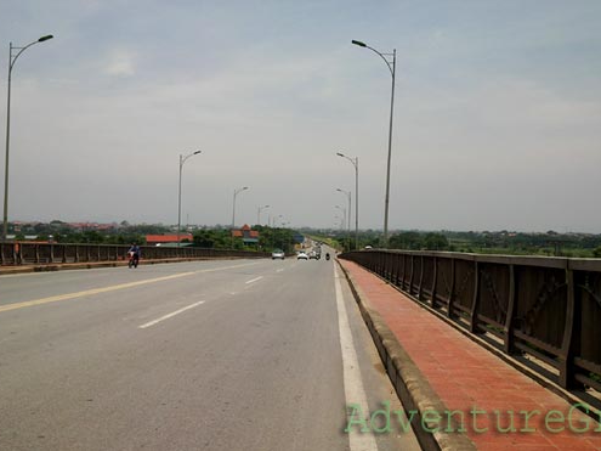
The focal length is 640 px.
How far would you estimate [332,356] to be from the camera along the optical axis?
9.20m

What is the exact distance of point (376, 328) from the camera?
409 inches

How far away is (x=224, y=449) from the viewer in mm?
4945

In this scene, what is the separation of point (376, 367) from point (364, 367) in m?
0.17

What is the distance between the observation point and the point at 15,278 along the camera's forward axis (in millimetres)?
23148

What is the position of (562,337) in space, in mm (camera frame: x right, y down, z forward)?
(2644, 1127, 6389)

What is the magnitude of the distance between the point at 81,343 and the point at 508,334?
19.7ft

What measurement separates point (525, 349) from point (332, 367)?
245 centimetres

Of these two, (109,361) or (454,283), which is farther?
(454,283)

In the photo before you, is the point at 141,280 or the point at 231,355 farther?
the point at 141,280

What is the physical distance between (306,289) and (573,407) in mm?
16673

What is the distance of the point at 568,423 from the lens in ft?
16.8

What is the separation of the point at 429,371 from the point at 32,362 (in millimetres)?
4825

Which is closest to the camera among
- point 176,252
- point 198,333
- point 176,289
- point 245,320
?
point 198,333

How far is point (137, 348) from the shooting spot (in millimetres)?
9180

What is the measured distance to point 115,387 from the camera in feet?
22.3

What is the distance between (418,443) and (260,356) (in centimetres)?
389

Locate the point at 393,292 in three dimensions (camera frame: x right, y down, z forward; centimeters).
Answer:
(288, 206, 1954)

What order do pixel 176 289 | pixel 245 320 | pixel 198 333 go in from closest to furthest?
pixel 198 333, pixel 245 320, pixel 176 289

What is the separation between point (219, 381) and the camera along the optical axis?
7.28 metres

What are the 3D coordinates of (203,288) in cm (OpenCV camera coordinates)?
(-316, 206, 2069)

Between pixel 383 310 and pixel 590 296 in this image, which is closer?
pixel 590 296

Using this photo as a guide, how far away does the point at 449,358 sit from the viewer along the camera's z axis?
8.03 m
